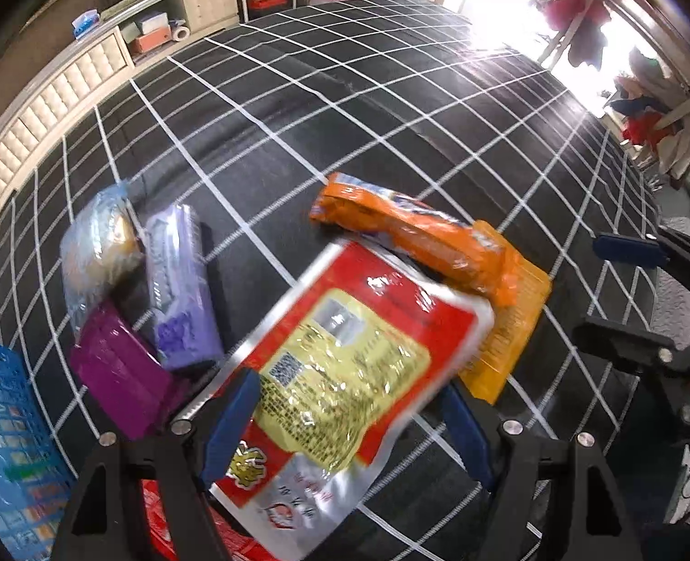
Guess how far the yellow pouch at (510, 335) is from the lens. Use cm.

Estimated at 12.2 centimetres.

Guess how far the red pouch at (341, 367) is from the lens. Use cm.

Estimated at 10.7 centimetres.

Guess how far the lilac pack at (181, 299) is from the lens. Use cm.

Estimated at 10.1 centimetres.

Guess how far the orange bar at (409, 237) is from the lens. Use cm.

Estimated at 11.6 centimetres.

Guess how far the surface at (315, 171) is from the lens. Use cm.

Estimated at 14.6 centimetres.

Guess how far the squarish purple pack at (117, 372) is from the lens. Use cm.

Estimated at 9.7 centimetres.

